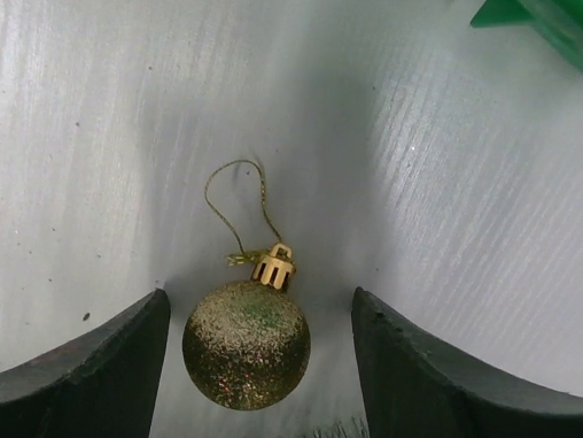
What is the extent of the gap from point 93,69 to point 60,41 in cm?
1.0

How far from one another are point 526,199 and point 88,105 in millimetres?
131

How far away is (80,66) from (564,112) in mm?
134

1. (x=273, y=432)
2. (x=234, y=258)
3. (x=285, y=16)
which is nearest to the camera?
(x=285, y=16)

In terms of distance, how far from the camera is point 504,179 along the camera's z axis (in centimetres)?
13.7

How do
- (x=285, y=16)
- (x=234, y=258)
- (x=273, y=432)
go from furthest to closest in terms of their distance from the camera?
(x=273, y=432) > (x=234, y=258) > (x=285, y=16)

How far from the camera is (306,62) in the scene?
122mm

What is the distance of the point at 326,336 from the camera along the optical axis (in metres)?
0.155

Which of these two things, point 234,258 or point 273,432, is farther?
point 273,432

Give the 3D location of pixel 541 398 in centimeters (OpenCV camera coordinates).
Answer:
(3.8, 2.7, 6.8)

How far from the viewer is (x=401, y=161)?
0.134m

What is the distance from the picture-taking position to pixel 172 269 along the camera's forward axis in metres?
0.143

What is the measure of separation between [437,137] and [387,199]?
0.074 ft

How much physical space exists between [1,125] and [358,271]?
0.115m

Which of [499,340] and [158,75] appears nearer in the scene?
[158,75]

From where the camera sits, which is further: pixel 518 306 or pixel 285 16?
pixel 518 306

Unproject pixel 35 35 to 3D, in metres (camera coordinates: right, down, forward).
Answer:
(-0.068, -0.048, 0.117)

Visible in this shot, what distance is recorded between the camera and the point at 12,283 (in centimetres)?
14.3

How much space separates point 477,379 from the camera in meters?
0.079

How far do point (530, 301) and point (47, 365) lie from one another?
0.146m

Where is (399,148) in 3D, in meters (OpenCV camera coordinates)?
(0.031, -0.020, 0.132)

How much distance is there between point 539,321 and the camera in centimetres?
15.6

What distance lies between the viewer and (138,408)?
0.110 metres
